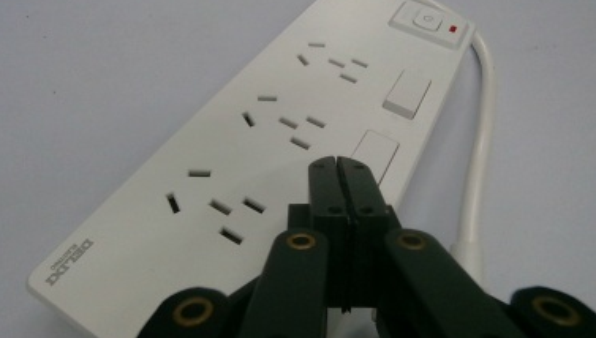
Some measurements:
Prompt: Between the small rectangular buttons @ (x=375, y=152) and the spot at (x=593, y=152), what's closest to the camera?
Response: the small rectangular buttons @ (x=375, y=152)

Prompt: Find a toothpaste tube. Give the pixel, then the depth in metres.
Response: This photo doesn't show any toothpaste tube.

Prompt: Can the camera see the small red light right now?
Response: yes

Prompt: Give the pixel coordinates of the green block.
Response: There isn't a green block in this view.

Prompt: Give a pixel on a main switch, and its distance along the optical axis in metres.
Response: (x=421, y=19), 0.18 m

